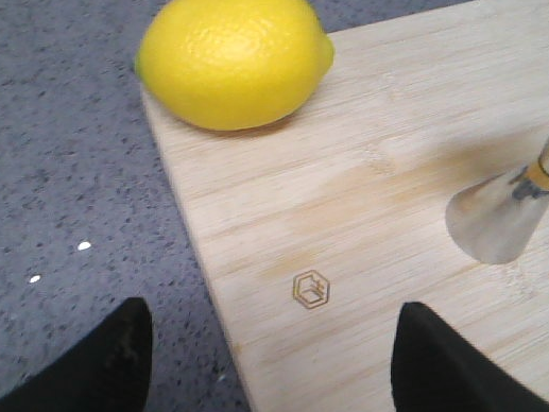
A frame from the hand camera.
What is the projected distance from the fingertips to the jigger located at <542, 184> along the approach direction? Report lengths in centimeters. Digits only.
10.2
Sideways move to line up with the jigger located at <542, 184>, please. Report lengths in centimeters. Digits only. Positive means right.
10.9
